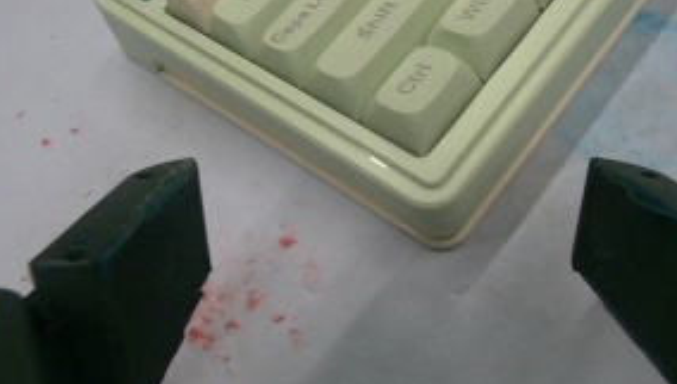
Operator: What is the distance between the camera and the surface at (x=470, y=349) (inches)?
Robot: about 4.3 inches
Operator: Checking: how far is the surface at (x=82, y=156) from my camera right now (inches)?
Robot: about 7.1 inches
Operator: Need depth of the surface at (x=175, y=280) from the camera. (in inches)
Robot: about 3.6 inches
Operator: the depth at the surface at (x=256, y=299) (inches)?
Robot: about 5.2 inches
